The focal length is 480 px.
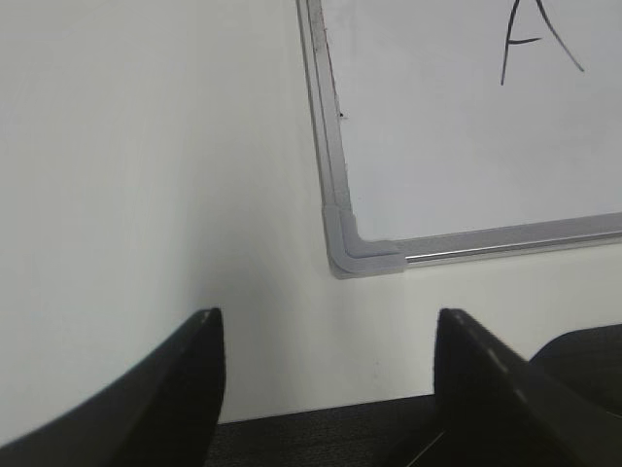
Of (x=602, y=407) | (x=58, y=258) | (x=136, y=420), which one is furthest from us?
(x=58, y=258)

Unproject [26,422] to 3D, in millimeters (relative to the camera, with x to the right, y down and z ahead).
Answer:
(-175, 126, 297)

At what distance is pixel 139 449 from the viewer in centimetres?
7.1

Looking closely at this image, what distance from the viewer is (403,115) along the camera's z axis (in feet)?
1.130

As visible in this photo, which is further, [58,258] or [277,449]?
[58,258]

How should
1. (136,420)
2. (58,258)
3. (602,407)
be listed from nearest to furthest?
(136,420)
(602,407)
(58,258)

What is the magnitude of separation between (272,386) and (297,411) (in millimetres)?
21

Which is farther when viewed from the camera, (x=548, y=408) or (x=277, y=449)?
(x=277, y=449)

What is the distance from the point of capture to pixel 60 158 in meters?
0.356

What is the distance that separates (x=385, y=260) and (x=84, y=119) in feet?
0.817

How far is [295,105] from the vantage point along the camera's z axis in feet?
1.171

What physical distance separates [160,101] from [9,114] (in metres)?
0.118

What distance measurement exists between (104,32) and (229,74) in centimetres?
11.4

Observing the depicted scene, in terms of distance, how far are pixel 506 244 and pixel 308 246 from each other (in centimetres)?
12.8

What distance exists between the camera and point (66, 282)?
324 millimetres

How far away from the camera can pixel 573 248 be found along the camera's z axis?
0.310 m

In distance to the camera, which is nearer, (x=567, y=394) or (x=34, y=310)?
(x=567, y=394)

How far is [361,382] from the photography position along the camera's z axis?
29.1 centimetres

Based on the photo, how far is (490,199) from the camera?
1.048 ft

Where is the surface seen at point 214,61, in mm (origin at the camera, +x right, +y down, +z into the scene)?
(-76, -121, 375)

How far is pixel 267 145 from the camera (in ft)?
1.141

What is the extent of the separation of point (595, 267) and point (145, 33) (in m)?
0.370

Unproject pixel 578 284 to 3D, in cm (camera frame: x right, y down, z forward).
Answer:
(16.7, 4.2, 30.2)
